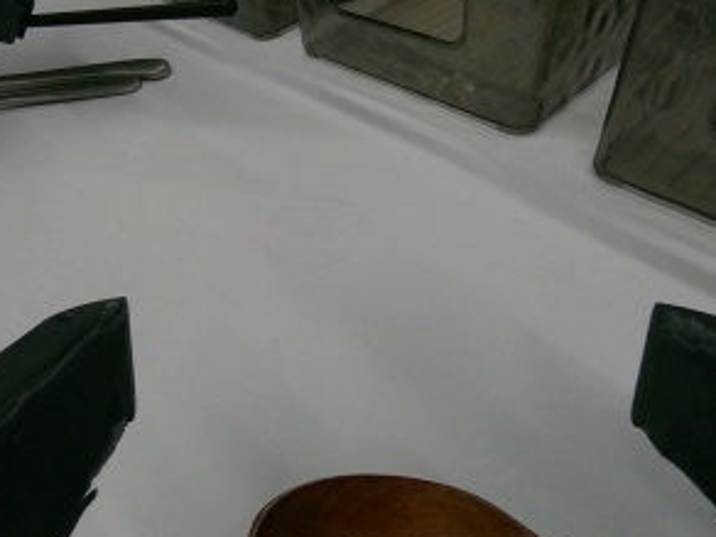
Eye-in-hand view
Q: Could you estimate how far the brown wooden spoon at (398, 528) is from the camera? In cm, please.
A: 12 centimeters
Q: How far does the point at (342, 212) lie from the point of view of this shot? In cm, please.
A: 21 centimeters
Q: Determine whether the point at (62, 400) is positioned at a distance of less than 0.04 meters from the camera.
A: no
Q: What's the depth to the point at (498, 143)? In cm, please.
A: 23 centimeters
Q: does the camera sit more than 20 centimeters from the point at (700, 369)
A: no
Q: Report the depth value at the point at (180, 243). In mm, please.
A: 209 millimeters
